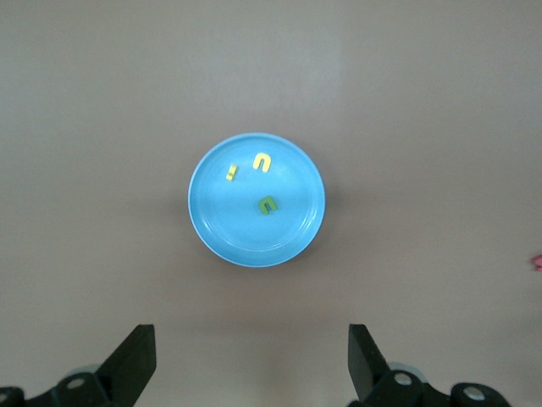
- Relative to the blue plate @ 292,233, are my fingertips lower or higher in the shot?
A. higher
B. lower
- B
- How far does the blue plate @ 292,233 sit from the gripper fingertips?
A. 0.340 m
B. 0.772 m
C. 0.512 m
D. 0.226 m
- A
